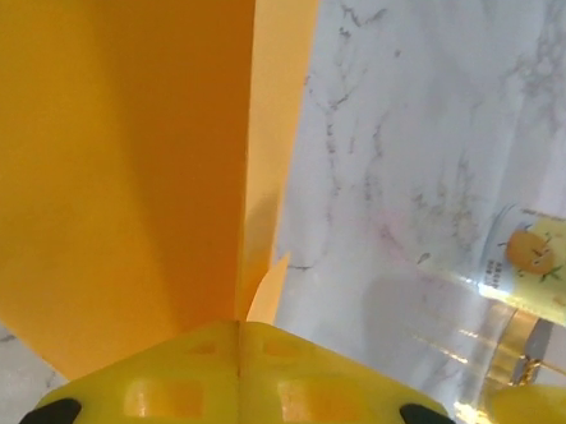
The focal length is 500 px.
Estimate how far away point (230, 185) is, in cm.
14.7
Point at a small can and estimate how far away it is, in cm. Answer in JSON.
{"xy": [541, 262], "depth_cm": 33.5}
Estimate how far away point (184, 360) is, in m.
0.07
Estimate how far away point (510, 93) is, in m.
0.31
